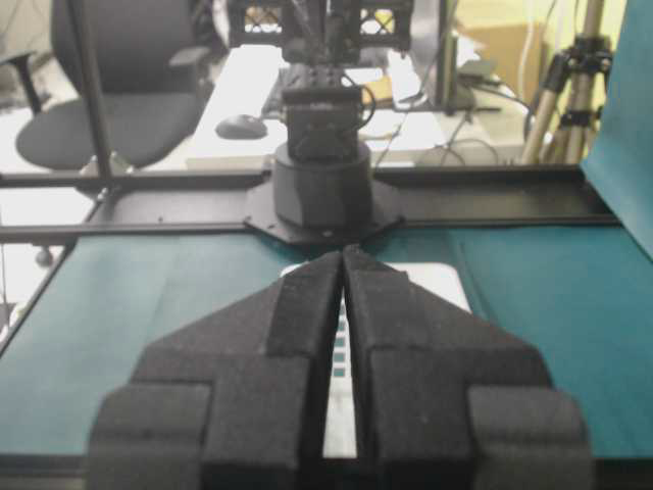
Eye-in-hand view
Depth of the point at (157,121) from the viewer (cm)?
185.7 cm
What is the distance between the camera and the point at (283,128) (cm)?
119.3 cm
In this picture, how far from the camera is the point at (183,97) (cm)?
202.1 cm
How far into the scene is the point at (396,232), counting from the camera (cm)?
81.1 cm
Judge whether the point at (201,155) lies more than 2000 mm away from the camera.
nope
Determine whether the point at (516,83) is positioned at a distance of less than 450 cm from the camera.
yep
